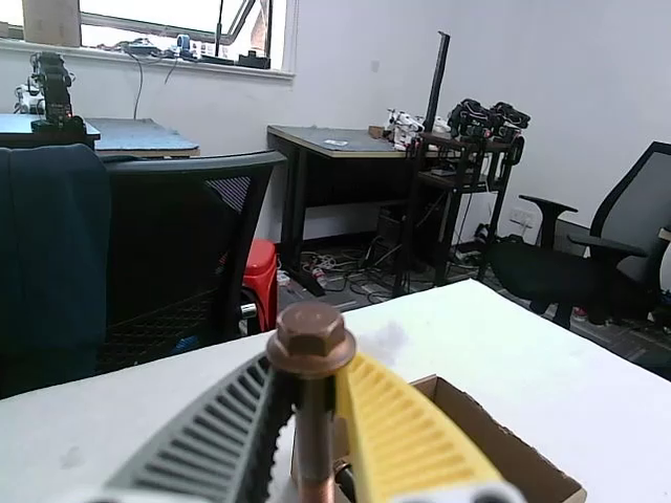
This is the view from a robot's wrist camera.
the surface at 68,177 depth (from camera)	44.9 cm
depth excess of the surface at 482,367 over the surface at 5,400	13.2 cm
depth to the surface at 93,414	41.9 cm
